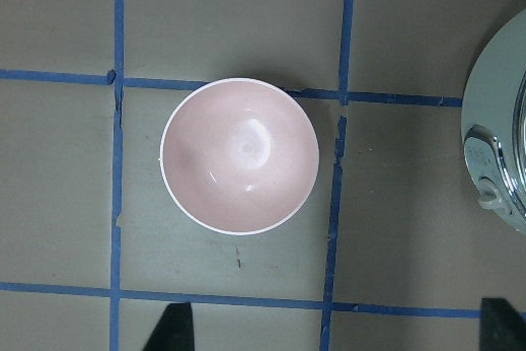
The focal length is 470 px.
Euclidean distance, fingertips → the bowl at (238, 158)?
35.3 cm
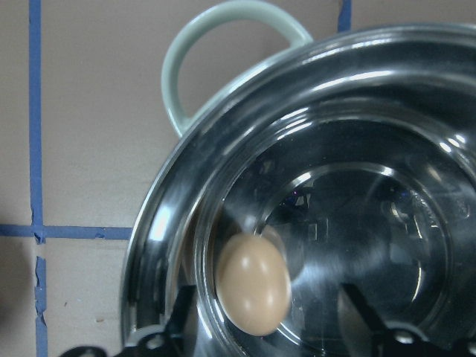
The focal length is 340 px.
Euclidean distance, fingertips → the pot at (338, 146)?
10.5 cm
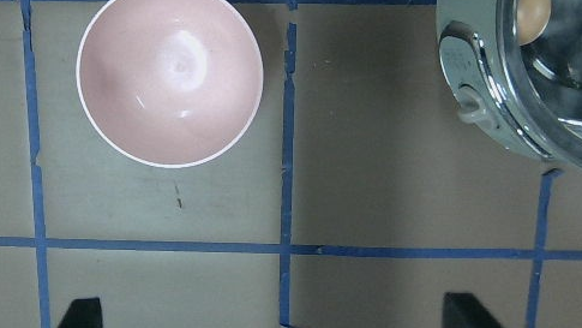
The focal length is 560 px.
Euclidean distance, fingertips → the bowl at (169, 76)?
36.0 cm
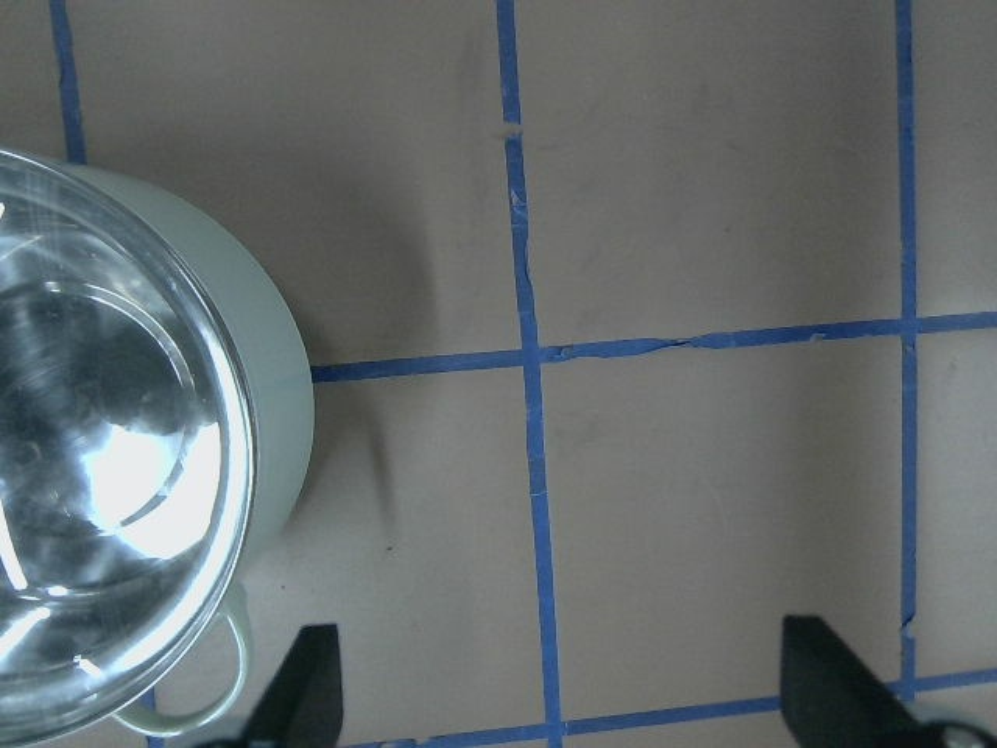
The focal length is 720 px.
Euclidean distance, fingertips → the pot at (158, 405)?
29.4 cm
